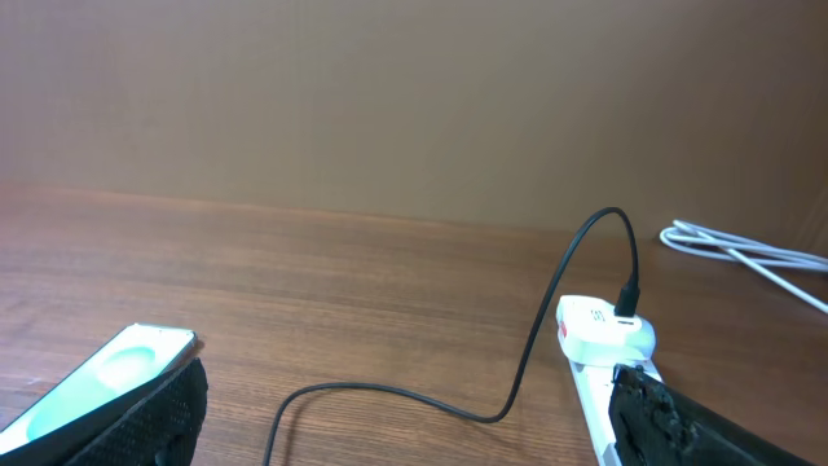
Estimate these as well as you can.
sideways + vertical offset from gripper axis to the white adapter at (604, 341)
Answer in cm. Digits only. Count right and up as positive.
15.2, -14.3
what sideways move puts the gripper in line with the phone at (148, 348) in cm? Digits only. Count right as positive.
-22.3
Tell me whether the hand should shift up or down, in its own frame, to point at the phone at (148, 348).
down
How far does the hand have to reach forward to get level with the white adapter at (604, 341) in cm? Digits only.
19.2
